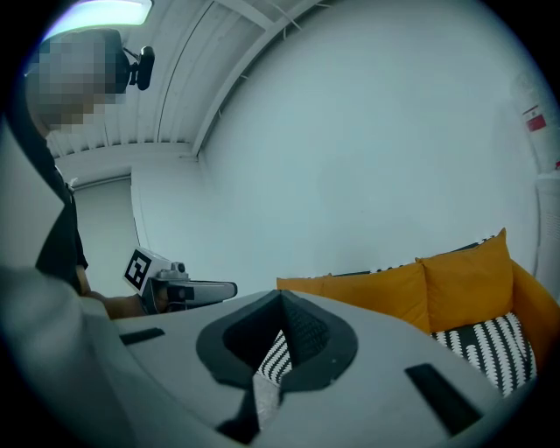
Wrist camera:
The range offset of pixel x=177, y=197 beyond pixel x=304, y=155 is 61.6cm.
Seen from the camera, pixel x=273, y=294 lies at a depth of 10.0cm.
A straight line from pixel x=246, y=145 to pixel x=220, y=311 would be 139.6cm long.
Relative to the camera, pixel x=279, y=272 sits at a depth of 120.7cm.
